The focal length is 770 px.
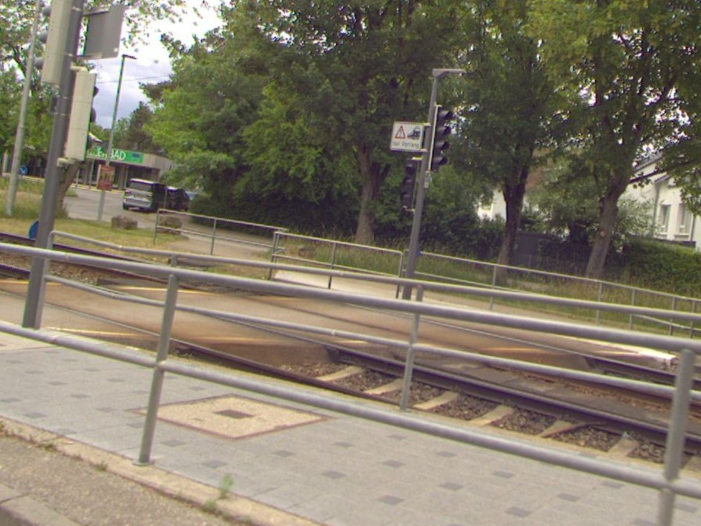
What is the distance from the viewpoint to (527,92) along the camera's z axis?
2029 cm

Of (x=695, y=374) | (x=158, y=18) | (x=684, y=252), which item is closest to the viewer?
(x=695, y=374)

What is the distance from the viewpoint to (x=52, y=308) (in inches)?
383

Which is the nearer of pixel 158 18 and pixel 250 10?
pixel 250 10

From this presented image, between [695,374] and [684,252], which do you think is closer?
[695,374]

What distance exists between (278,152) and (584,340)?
25842 millimetres

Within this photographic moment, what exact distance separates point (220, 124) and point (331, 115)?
20712mm

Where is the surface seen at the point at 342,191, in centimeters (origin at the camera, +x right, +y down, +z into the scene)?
(-34, -327, 3690)

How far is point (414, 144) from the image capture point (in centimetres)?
1381

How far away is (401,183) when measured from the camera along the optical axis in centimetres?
3751

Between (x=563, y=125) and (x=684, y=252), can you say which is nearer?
(x=563, y=125)

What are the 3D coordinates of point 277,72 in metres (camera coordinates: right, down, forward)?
(-2.19, -5.61, 23.74)

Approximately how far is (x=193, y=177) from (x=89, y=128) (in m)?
33.1

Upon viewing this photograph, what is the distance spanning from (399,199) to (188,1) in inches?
539

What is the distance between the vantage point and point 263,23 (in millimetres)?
21956

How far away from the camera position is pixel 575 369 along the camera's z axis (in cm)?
1035

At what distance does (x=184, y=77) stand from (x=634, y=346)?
3558 cm

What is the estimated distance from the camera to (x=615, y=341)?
12782 mm

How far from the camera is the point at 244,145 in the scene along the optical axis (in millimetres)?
40769

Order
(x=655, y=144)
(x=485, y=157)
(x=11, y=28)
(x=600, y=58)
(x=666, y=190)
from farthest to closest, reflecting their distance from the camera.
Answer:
(x=666, y=190) → (x=11, y=28) → (x=655, y=144) → (x=485, y=157) → (x=600, y=58)

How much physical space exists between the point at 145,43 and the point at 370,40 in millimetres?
10265

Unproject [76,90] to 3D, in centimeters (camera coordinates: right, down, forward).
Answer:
(-268, -165, 786)

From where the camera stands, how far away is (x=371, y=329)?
11001mm
